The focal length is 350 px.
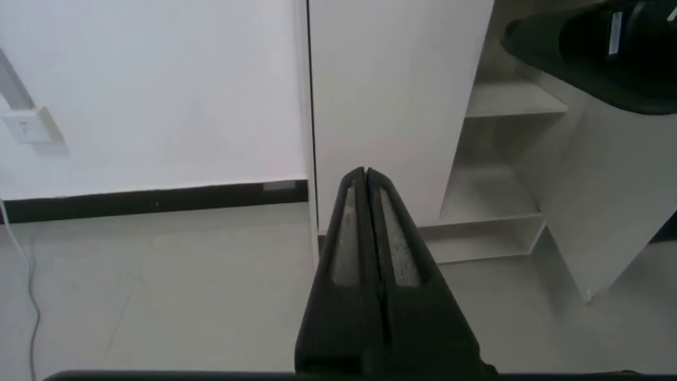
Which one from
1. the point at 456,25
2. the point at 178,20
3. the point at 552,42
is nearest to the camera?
the point at 552,42

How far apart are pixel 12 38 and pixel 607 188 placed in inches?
40.69

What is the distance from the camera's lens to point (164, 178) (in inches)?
31.43

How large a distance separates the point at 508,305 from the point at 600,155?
13.06 inches

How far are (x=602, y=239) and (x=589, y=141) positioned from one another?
6.42 inches

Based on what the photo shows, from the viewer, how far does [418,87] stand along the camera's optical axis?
0.486 m

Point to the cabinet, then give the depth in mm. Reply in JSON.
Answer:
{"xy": [391, 95], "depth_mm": 487}

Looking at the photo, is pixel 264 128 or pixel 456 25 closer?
pixel 456 25

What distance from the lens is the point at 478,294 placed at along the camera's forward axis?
27.90 inches

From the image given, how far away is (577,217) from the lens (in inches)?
23.52

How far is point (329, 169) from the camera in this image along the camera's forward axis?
546mm

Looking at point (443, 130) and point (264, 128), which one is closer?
point (443, 130)

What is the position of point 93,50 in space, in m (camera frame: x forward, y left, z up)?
(0.628, 0.451, 0.266)

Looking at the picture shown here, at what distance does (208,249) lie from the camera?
0.769 metres

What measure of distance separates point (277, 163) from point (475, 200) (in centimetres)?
45.2

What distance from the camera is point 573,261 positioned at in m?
0.596

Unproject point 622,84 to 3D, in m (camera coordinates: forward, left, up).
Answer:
(0.276, -0.231, 0.090)

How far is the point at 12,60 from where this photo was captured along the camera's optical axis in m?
0.619
